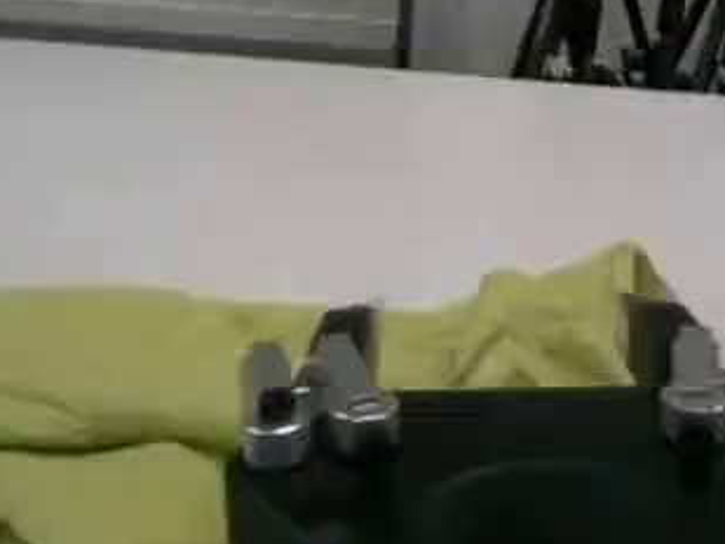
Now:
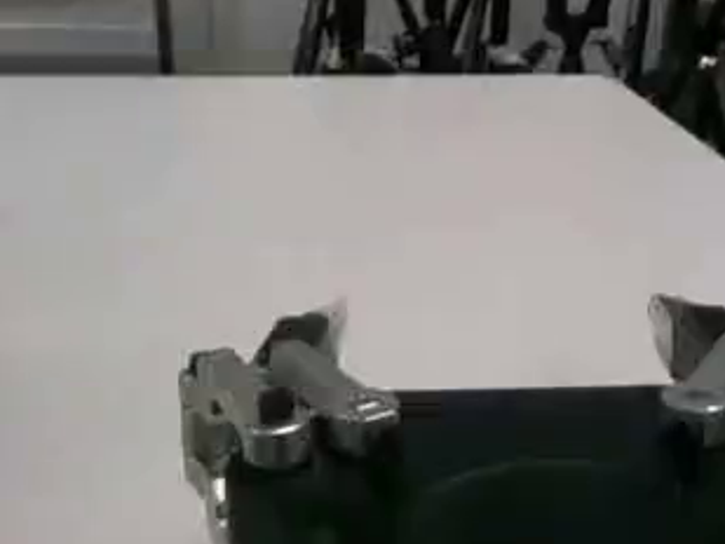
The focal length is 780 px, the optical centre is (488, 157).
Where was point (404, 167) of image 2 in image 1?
[689, 194]
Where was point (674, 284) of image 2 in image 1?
out of view
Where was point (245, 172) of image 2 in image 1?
[516, 180]
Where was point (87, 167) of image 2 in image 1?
[357, 159]
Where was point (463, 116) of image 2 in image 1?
out of view
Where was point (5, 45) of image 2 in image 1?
[258, 31]
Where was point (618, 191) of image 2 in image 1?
out of view
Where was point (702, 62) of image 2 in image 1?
out of view
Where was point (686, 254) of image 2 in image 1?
out of view
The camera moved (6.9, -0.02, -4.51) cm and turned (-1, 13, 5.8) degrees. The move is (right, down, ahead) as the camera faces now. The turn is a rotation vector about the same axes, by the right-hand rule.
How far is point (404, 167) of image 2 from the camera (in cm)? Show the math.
In image 1: (689, 194)
Lens distortion: small
Without the rotation = (689, 194) rotated by (1, -13, -5.8) degrees = (510, 168)
Parallax in x = 510 - 404 = 106 px
Pixels from centre = 510 - 488 = 22 px
Depth = (focal length * move right - pixels from centre * move ahead) / parallax = (780 * 6.9 - 22 * (-4.51)) / 106 = (5382 - (-99.22)) / 106 = 5481.22 / 106 = 51.7 cm
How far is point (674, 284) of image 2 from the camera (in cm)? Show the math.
In image 1: out of view, so can't triangulate
Depth by eye: about 39.3 cm
